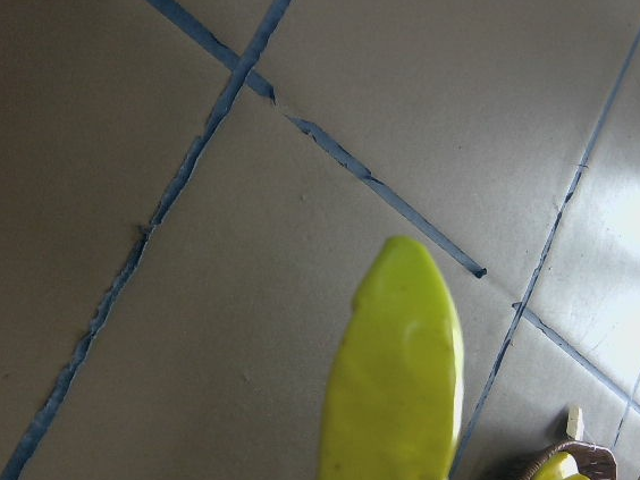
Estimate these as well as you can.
- Could you tell me how far apart the surface at (596, 18) and the surface at (381, 11) really are (inches)? A rough figure will do.
- 12 inches.
- What's the camera depth reading for the surface at (596, 18) (inches)? A rough figure will do.
- 22 inches.
- How far back from the lens is the surface at (426, 472) (inches)? A rough figure will do.
- 5 inches.
- Given the surface at (588, 52) and the surface at (359, 2), return the one closer to the camera.
- The surface at (359, 2).
- How much distance separates the camera from the surface at (309, 279) (inches)? A rough figure will do.
- 15 inches.
- How far would I have to move to get from the surface at (359, 2) to the surface at (309, 279) in a straight line (inches)? A rough figure will do.
- 8 inches.
- how much farther is the surface at (381, 11) compared to the surface at (57, 474)
Measure in inches. A rough figure will do.
- 3 inches.
